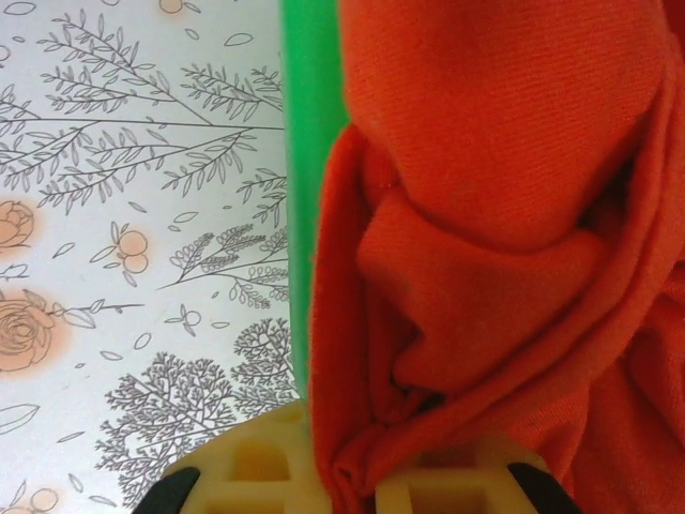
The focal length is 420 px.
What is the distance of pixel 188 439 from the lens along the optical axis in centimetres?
16.1

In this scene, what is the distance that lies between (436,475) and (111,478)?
0.486 feet

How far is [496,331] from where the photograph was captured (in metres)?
0.059

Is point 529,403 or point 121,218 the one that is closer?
point 529,403

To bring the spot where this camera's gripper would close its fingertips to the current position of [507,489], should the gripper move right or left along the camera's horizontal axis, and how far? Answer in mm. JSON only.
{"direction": "right", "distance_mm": 21}

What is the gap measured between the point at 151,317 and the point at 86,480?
64 mm

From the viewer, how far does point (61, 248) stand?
155mm

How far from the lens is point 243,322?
166 millimetres

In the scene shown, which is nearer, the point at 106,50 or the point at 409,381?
the point at 409,381

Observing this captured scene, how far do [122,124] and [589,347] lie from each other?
17.1 cm

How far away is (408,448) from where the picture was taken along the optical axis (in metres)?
0.060

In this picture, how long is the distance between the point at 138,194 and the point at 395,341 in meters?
0.137

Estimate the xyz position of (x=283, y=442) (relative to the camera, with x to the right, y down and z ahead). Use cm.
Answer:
(-1.1, 3.1, 7.0)

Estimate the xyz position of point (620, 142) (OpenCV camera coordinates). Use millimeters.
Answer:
(38, -16, 57)

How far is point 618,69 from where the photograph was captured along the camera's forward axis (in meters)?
0.053

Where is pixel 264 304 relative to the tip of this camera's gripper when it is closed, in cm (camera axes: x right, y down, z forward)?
(-3.4, -1.6, 7.5)

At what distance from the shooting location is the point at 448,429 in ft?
0.201

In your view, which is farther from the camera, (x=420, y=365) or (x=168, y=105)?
(x=168, y=105)

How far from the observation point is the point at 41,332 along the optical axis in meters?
0.153

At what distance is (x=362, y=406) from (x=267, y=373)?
112 mm

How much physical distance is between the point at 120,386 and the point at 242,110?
0.386ft

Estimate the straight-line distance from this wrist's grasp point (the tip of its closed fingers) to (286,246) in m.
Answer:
0.091

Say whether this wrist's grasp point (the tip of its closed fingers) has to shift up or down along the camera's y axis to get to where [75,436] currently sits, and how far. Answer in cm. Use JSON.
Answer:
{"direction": "down", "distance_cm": 3.1}

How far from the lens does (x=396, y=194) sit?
0.057 m

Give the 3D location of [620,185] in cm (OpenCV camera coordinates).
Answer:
(4.0, -1.0, 6.0)
